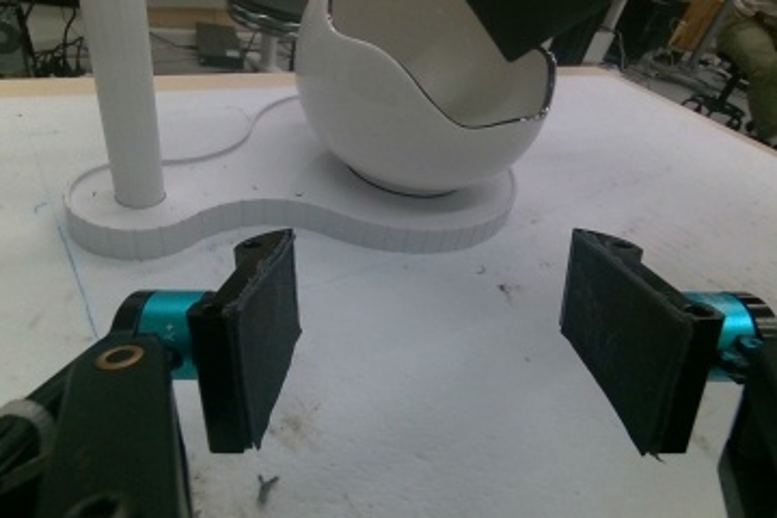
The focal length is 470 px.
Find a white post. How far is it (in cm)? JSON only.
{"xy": [115, 20], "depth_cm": 16.0}
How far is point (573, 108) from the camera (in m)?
0.486
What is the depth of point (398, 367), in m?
0.184
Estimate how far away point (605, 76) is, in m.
0.626
